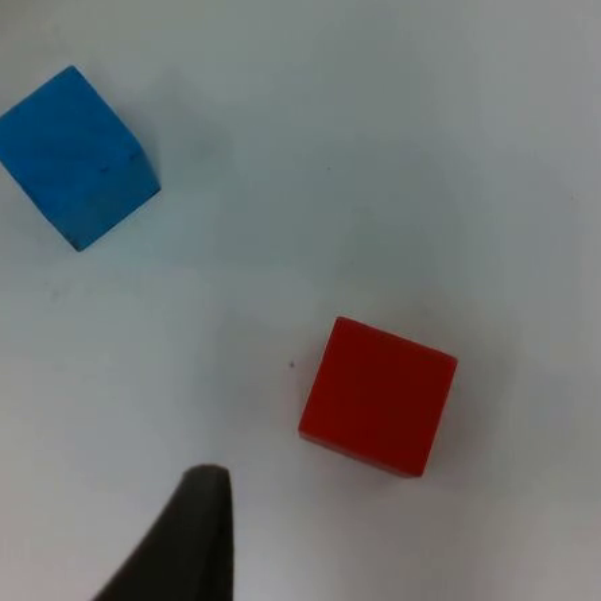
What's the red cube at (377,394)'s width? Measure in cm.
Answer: 4.9
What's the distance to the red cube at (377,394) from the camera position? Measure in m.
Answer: 0.309
